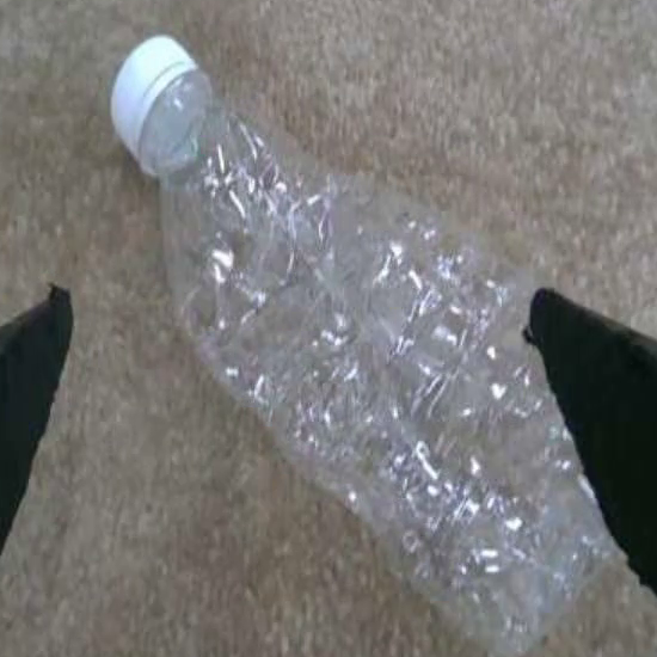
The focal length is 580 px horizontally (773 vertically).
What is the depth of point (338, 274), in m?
0.207
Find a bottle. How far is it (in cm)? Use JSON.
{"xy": [343, 308], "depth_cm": 20.2}
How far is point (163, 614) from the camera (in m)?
0.169
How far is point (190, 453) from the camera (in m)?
0.188
